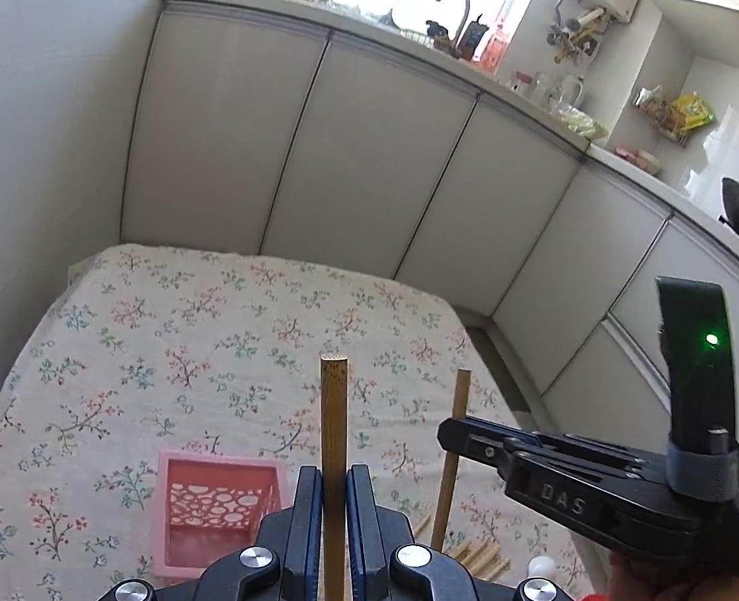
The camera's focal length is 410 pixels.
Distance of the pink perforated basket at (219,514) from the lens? 249 mm
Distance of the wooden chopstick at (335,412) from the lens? 117 mm
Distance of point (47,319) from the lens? 410 mm
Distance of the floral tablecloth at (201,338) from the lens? 439 mm
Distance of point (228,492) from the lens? 234 mm
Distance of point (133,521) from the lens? 236 mm
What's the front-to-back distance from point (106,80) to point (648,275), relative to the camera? 272 mm
